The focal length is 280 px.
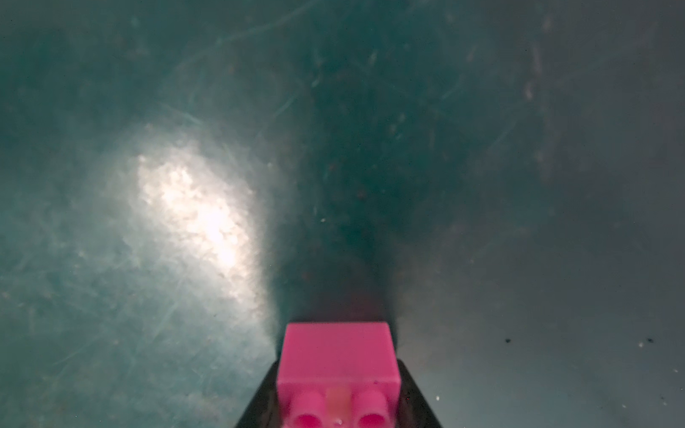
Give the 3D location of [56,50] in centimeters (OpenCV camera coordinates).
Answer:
(-6.1, -3.2, 5.8)

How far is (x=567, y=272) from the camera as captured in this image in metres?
0.089

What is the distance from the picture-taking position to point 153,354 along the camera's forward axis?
9.0cm

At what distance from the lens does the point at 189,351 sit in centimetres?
9.0

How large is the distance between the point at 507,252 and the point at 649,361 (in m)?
0.076

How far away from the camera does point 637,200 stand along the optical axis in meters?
0.082

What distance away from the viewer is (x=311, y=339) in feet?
0.271

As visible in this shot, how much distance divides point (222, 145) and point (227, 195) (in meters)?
0.012

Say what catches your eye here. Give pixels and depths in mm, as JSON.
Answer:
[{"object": "pink brick", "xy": [338, 356], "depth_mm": 78}]

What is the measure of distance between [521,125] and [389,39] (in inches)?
1.48

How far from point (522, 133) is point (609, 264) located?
0.051 meters

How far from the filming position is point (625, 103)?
0.235 ft

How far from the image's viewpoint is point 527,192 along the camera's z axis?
0.256 feet

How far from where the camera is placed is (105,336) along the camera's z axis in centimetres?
8.6

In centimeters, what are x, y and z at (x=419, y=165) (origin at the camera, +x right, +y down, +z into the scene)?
(1.9, -1.1, 7.3)
